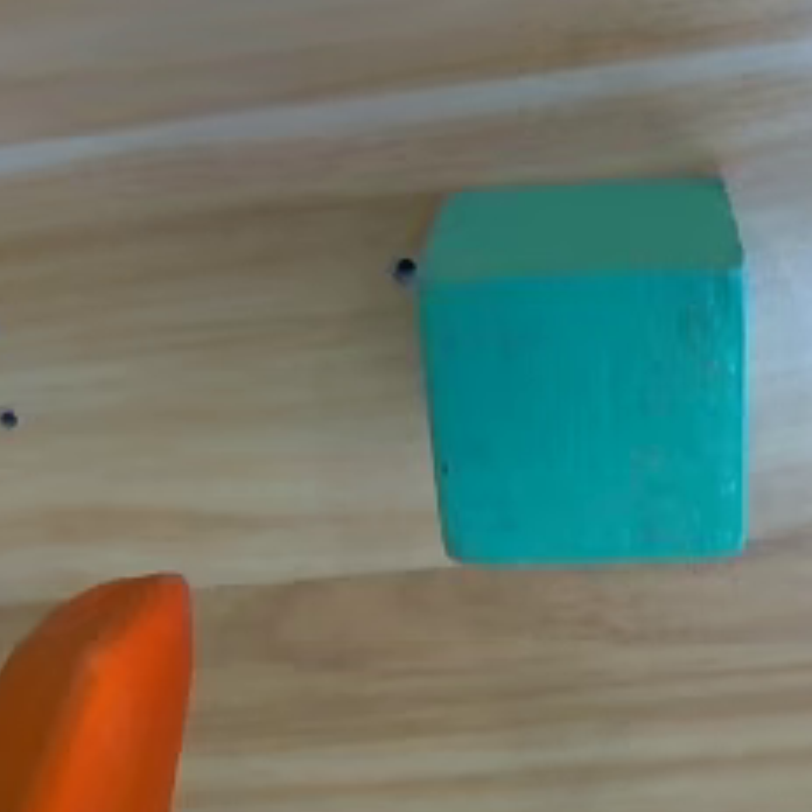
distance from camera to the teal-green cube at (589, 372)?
169 mm

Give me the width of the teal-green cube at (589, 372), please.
39 mm

